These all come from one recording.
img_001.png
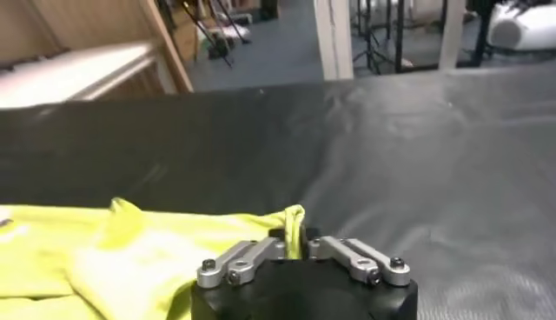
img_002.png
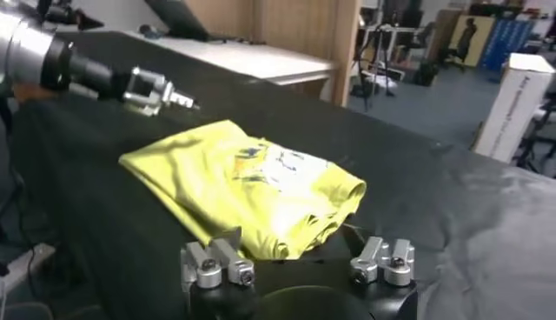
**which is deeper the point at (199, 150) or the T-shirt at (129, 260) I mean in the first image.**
point at (199, 150)

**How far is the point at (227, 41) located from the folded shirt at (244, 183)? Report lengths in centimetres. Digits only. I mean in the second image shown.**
160.9

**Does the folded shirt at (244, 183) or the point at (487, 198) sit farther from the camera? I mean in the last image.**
point at (487, 198)

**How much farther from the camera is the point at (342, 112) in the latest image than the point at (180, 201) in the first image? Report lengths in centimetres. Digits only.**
34.6

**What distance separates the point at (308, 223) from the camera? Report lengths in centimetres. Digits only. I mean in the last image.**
30.8

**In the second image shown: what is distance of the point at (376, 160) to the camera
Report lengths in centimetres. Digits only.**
49.5

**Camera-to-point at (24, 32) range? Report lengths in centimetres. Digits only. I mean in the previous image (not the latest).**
157.5

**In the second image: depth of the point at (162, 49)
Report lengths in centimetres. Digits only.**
129.1

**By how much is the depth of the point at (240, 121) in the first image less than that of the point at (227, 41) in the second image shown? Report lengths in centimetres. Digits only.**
123.5

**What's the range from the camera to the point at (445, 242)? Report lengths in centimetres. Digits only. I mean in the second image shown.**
32.8

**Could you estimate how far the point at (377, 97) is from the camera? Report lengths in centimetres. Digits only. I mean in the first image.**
45.3

